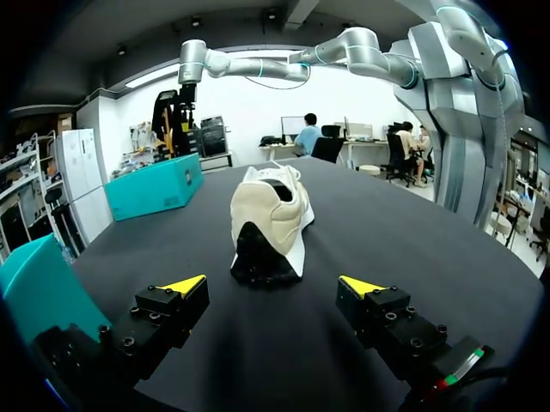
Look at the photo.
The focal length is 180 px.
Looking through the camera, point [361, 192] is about forty-five centimetres away.
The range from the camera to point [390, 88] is two hundred ninety-five centimetres.
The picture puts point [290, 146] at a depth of two hundred sixty-nine centimetres.
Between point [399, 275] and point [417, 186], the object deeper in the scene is point [417, 186].
